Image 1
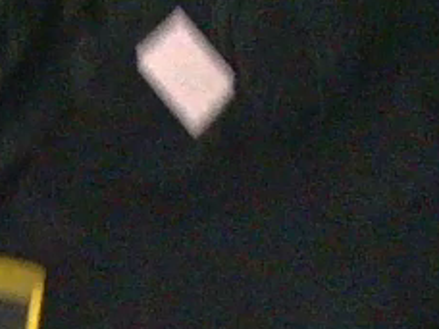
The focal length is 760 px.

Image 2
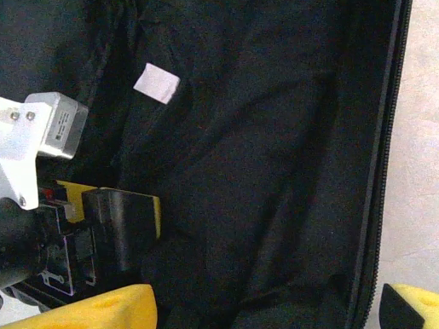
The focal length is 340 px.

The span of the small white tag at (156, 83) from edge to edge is 3.2cm.
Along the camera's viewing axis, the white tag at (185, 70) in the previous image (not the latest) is 37.9cm out.
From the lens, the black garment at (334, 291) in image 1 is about 32.3cm away.
